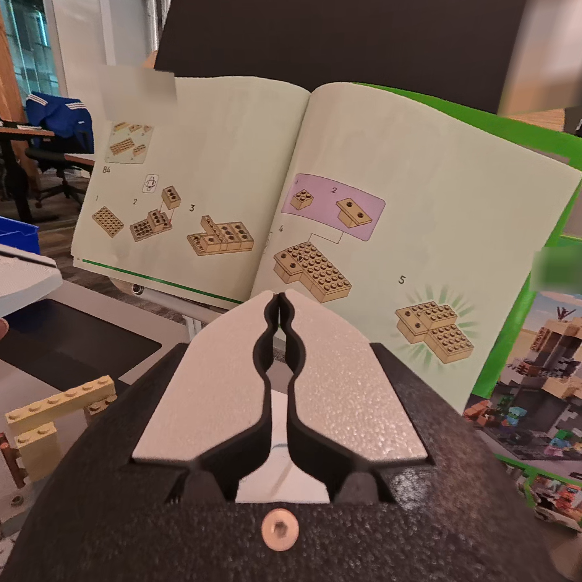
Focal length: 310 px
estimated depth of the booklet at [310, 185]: 214 millimetres
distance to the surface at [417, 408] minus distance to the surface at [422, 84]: -153 millimetres
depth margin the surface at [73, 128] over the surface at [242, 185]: 3290 millimetres
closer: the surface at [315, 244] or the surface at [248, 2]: The surface at [315, 244]
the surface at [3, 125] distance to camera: 2549 millimetres
